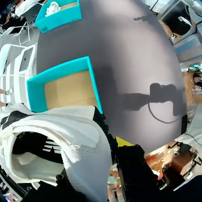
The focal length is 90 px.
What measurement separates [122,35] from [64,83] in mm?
435

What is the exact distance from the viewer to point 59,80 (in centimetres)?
42.4

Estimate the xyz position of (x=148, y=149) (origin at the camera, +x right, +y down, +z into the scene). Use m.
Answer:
(0.308, 0.322, 0.464)

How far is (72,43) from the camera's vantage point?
41.8cm

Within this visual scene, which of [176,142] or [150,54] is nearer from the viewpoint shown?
[150,54]

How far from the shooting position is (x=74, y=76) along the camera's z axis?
1.393ft

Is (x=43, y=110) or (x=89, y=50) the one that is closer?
(x=43, y=110)

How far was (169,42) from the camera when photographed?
0.421 metres

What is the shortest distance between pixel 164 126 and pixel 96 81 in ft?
1.667

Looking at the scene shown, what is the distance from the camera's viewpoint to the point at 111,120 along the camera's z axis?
0.446 metres

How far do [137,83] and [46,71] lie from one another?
0.433 m

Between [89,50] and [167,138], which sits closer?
[89,50]

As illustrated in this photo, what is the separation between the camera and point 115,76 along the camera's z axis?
17.05 inches

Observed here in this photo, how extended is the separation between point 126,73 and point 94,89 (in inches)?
9.08

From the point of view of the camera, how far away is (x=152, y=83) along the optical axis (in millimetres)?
439

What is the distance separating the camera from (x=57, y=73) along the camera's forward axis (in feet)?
1.156

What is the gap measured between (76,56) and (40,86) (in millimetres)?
249

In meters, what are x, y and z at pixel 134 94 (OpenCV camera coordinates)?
(0.176, -0.032, 0.440)

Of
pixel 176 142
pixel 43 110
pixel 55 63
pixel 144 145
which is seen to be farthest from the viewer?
pixel 176 142

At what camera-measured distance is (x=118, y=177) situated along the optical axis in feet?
3.717

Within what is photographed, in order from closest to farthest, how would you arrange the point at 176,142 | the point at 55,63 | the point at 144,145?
the point at 55,63 → the point at 144,145 → the point at 176,142

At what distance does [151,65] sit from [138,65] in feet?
0.308

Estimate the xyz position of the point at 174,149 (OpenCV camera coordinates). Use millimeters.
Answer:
(1663, 1110, 1287)
